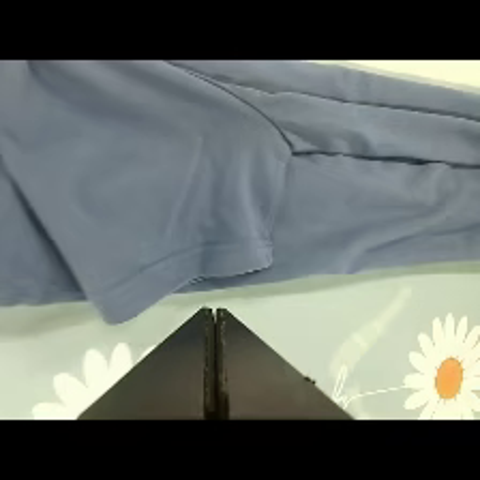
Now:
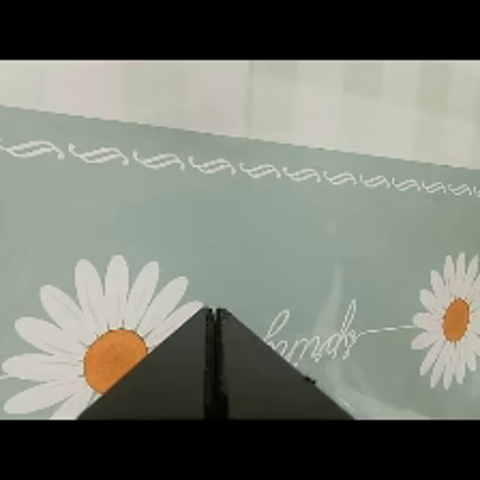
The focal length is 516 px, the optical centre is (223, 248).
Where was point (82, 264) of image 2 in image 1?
[90, 353]
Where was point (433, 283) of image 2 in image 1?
[422, 345]
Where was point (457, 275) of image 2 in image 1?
[446, 336]
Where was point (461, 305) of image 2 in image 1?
[453, 364]
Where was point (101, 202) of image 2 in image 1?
[105, 298]
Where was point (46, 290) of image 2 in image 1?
[59, 377]
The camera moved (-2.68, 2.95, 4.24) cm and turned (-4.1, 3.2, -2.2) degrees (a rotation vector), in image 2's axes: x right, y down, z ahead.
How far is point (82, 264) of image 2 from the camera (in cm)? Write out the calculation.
In image 1: (90, 353)
Lens distortion: small
Without the rotation = (90, 353) rotated by (4.1, -3.2, 2.2) degrees = (57, 311)
Disparity in y = 311 - 264 = 47 px
Pixels from centre = 311 - 248 = 63 px
Depth = (focal length × move down - pixels from centre × move ahead) / disparity = (516 × 2.95 - 63 × 4.24) / 47 = (1522.2 - 267.12) / 47 = 1255.08 / 47 = 26.7 cm
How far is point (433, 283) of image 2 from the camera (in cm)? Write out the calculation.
In image 1: (422, 345)
Lens distortion: small
Without the rotation = (422, 345) rotated by (4.1, -3.2, 2.2) degrees = (385, 312)
Disparity in x = 385 - 433 = -48 px
Pixels from centre = 385 - 223 = 162 px
Depth = (focal length × move right - pixels from centre × move ahead) / disparity = (516 × (-2.68) - 162 × 4.24) / (-48) = (-1382.88 - 686.88) / (-48) = -2069.76 / (-48) = 43.1 cm
